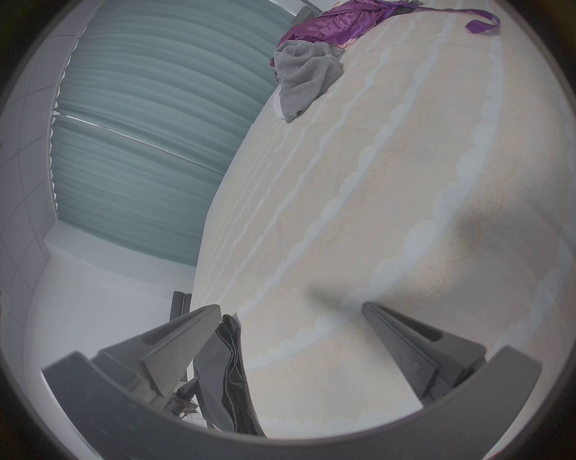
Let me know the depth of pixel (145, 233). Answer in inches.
That's 64.3 inches.
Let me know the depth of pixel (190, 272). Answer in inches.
That's 84.4 inches.
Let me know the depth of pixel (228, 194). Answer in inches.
That's 24.9 inches.
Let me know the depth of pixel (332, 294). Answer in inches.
That's 4.3 inches.
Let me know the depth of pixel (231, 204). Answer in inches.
That's 20.0 inches.
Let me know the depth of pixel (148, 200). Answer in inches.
That's 55.3 inches.
